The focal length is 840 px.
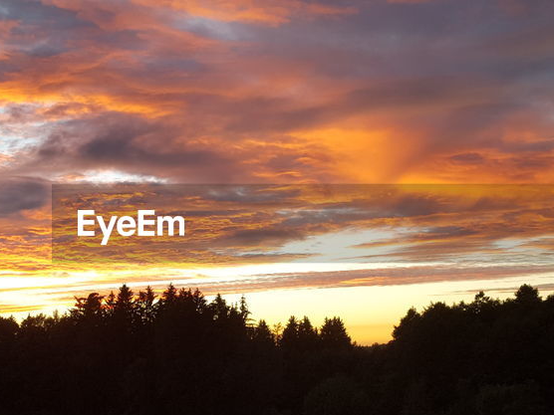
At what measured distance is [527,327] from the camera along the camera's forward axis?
58261 millimetres

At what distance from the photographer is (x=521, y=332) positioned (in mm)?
58174

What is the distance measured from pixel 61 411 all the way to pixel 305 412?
2244cm

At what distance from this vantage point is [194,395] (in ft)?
209

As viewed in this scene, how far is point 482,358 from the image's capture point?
198 ft

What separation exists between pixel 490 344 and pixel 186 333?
23.5 meters

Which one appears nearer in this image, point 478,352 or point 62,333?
point 478,352

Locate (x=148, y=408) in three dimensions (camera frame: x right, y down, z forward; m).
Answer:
(-10.09, 15.86, 65.23)

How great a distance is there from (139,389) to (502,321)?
92.6 ft

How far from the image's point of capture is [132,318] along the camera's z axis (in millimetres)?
74167

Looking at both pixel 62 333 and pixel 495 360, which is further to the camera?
pixel 62 333

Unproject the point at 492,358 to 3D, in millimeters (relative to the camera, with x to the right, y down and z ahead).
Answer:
(15098, 10669, 59256)

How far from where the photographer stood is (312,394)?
77.9 m

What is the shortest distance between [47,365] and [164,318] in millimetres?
13338

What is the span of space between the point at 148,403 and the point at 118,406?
5372mm

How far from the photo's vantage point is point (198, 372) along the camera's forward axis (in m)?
64.6

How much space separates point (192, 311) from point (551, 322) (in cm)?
2749

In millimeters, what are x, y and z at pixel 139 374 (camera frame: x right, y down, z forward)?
(-10999, 13450, 66486)

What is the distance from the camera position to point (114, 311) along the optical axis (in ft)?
243

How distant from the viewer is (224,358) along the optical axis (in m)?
66.3
